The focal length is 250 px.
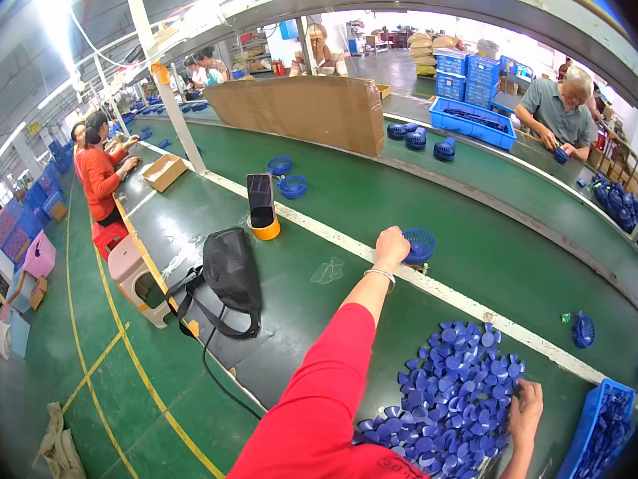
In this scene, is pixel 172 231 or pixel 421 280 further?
pixel 172 231

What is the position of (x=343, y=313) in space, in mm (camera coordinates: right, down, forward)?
(37, 109, 353)

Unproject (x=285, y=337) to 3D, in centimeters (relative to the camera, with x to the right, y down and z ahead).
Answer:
(-6.9, 20.6, 48.4)

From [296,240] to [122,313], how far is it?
5.258 feet

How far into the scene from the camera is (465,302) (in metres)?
0.453

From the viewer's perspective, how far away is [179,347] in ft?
3.712

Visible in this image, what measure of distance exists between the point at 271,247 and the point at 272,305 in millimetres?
170

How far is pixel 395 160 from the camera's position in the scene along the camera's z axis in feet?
2.672

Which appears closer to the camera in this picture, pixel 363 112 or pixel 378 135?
pixel 363 112

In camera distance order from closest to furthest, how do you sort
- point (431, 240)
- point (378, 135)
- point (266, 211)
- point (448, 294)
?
point (448, 294)
point (431, 240)
point (266, 211)
point (378, 135)

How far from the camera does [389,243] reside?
49.7 centimetres

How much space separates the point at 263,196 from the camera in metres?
0.620

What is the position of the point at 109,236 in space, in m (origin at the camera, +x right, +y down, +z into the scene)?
(-1.459, -0.019, 1.248)

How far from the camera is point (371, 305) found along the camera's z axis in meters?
0.373

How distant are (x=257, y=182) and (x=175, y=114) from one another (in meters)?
0.498

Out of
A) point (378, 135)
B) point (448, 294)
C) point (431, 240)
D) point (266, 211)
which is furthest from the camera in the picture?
point (378, 135)

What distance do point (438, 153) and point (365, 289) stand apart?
2.211 ft

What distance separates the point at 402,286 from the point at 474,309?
0.178 meters

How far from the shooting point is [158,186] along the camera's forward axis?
924 mm

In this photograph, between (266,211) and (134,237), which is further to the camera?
(134,237)

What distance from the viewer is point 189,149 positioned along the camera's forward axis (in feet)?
2.736

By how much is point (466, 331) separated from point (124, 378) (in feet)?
5.661

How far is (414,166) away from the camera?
77.4 centimetres
